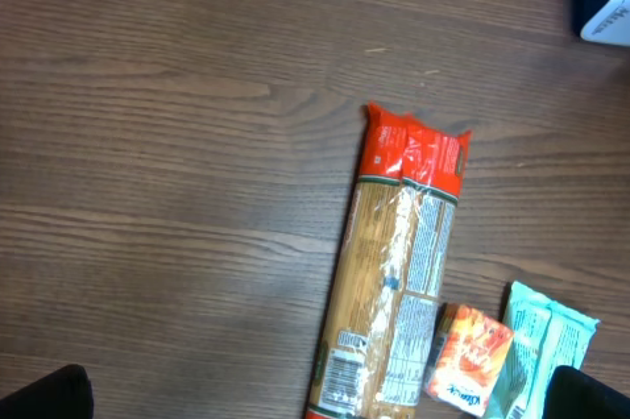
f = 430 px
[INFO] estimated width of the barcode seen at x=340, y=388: 2.5 centimeters
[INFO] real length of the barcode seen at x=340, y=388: 4.1 centimeters
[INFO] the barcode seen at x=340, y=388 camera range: 31.6 centimeters
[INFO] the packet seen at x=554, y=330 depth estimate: 34.8 centimeters
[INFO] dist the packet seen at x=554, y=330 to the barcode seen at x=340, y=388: 18.4 centimeters
